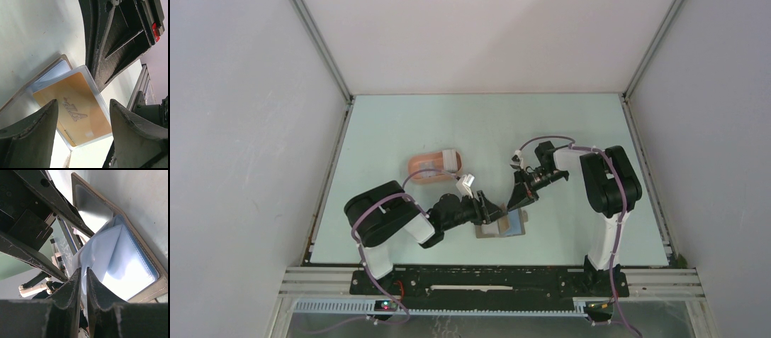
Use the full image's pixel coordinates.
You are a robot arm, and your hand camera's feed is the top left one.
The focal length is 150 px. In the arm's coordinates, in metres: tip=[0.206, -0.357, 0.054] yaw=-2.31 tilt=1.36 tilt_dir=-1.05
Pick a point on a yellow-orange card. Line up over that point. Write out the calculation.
Yellow-orange card: pixel (76, 106)
Where the gripper would land: (83, 102)
Offset right in the picture ≈ -0.001 m
Offset up in the picture ≈ -0.003 m
Picture right, in the arm's axes = (cos(yaw), sin(yaw)) = (cos(-2.31), sin(-2.31)) = (-0.674, -0.739)
Picture up, in the arm's axes = (-sin(yaw), cos(yaw)) = (0.739, -0.674)
Move = offset right × picture right + offset up × picture up = -0.001 × (-0.674, -0.739) + (-0.003) × (0.739, -0.674) = (-0.002, 0.003) m
New position = tip + move = (0.206, -0.357) + (-0.002, 0.003) = (0.204, -0.354) m
Length of the move = √((-0.002)² + 0.003²) = 0.004 m
Lined up before the move (within 0.02 m)? 0.004 < 0.02, so yes
